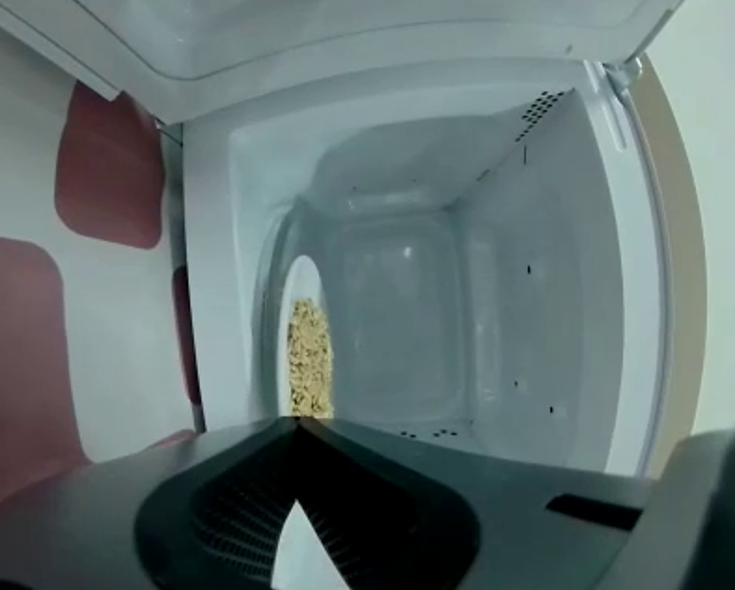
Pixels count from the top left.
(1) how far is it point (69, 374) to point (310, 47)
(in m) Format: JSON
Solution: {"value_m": 0.153}
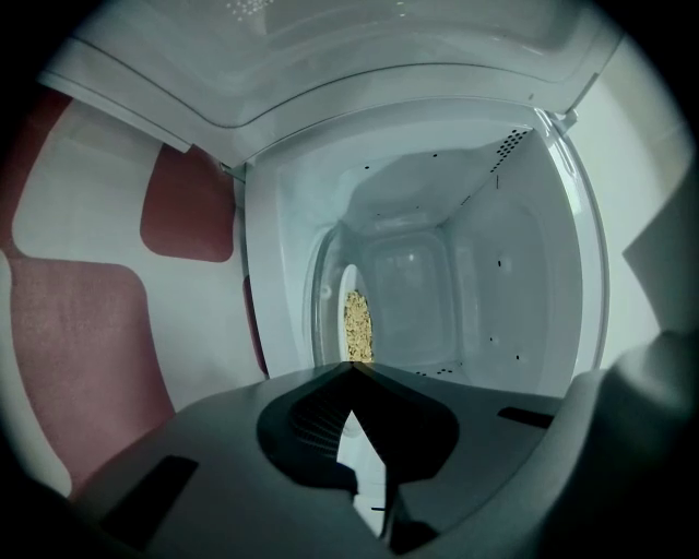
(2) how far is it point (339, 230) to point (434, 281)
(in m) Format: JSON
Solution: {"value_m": 0.219}
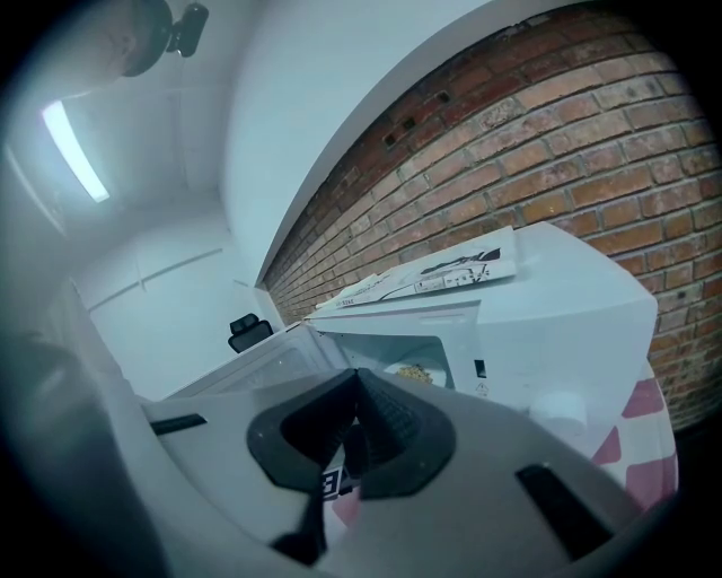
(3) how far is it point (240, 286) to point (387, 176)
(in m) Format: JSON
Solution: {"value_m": 2.358}
